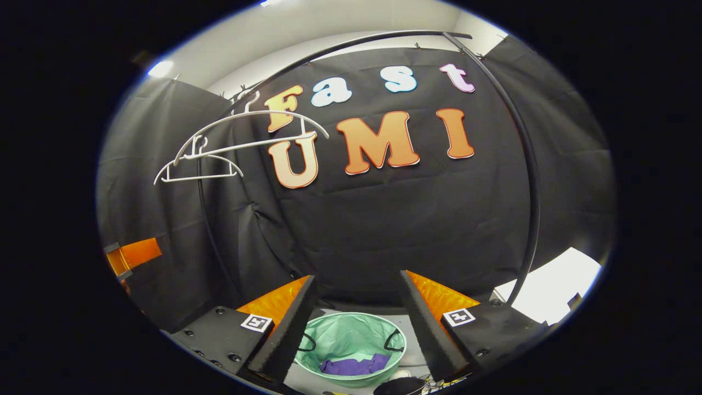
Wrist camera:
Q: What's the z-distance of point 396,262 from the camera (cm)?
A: The camera is 94 cm from point 396,262.
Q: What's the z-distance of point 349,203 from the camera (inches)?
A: It's roughly 36 in from the lens.
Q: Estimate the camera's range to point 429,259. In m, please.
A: 0.89 m.
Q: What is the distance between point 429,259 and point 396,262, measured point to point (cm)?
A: Estimated: 19 cm.
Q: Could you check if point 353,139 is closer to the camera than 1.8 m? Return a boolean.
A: True
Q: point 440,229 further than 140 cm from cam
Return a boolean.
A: False
